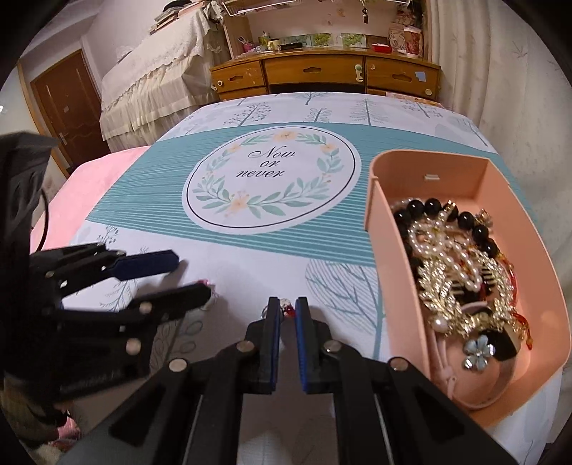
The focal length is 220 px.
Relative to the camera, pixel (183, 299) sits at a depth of 12 cm.
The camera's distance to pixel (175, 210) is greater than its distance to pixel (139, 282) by 5 cm.
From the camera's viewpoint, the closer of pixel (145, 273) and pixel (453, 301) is pixel (453, 301).
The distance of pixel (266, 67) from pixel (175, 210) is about 104 cm.
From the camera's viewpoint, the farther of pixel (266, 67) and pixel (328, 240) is pixel (266, 67).
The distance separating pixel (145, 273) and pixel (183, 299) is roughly 5 cm.
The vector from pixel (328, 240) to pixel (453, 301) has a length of 9 cm.
